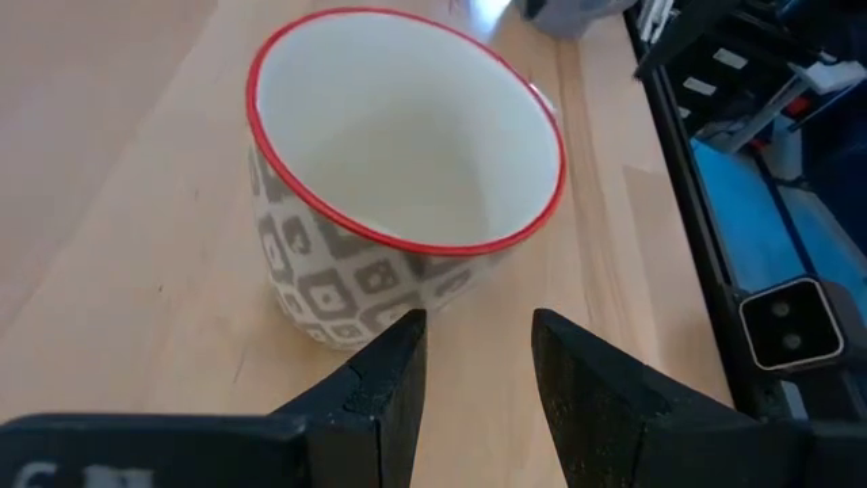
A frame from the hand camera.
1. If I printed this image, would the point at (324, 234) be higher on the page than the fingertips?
Yes.
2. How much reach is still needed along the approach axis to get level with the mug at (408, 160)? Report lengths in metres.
0.070 m.
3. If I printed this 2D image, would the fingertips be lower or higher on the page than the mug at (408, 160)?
Lower.
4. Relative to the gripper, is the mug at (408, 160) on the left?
Yes.
